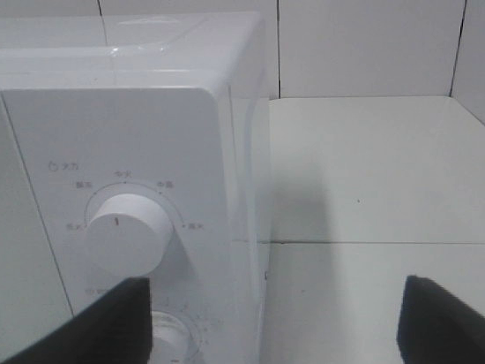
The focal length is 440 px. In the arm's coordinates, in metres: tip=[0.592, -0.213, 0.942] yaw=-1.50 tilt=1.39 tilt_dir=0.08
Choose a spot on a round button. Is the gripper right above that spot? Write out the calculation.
Round button: pixel (130, 229)
Spot straight below the gripper: below the picture
Gap right in the picture ≈ -0.064 m
Gap up in the picture ≈ 0.077 m
Picture right, in the arm's axes = (cos(yaw), sin(yaw)) = (cos(-1.50), sin(-1.50)) = (0.071, -0.997)
Picture up, in the arm's axes = (-sin(yaw), cos(yaw)) = (0.997, 0.071)
Move = gap right × picture right + gap up × picture up = -0.064 × (0.071, -0.997) + 0.077 × (0.997, 0.071) = (0.072, 0.069) m
Goal = tip + move = (0.592, -0.213) + (0.072, 0.069) = (0.664, -0.144) m
Distance to move = √(0.072² + 0.069²) = 0.100 m
Lined up (within 0.02 m)? 0.100 ≥ 0.02, so no
